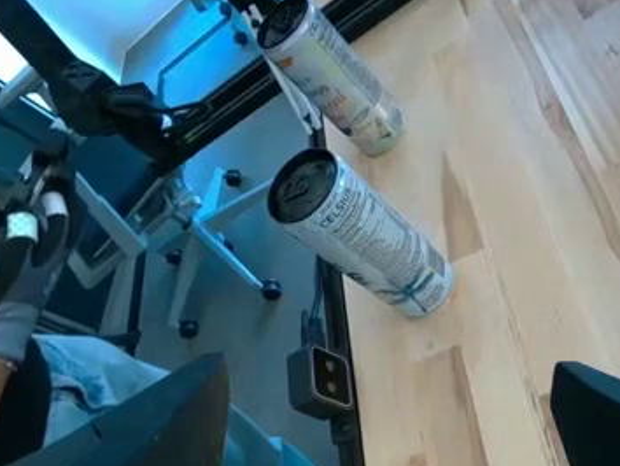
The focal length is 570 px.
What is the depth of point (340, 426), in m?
0.454
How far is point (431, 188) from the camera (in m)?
0.512
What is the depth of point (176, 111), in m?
0.842
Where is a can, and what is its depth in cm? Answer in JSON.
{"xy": [326, 205], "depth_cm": 34.3}
